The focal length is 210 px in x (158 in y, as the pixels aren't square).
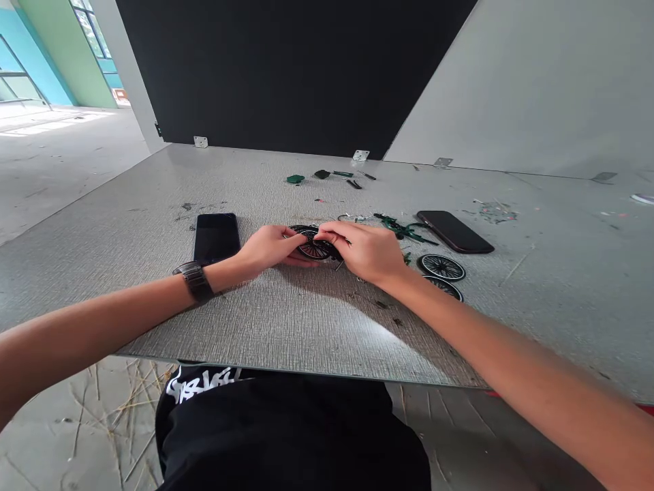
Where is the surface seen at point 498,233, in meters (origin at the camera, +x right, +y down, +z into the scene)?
(0.342, -0.034, 0.564)

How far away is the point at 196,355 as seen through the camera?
20.0 cm

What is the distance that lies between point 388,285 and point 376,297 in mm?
56

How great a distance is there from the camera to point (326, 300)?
0.987 feet

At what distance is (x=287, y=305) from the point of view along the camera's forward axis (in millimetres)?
277

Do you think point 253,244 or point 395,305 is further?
point 395,305

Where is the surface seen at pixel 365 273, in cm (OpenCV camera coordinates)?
(4.3, 4.6, 29.0)

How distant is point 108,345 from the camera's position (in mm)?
157

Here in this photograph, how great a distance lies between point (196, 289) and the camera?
206 mm

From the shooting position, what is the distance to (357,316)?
0.976ft

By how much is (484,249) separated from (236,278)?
0.464 metres

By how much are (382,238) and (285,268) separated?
14.6cm

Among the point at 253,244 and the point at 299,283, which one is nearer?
the point at 253,244

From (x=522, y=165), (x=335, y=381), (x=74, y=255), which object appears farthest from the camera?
(x=522, y=165)

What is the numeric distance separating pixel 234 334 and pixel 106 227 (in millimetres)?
335

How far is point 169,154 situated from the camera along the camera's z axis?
57.5 centimetres

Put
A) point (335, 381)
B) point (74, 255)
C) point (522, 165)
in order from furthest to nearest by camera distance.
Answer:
point (522, 165)
point (335, 381)
point (74, 255)

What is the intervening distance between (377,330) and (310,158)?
0.691m

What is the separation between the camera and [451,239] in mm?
495

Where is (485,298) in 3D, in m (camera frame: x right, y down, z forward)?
(0.222, 0.101, 0.392)

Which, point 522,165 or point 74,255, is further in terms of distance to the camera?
point 522,165

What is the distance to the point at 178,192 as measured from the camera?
413 mm

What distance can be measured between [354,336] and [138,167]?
28.89 inches
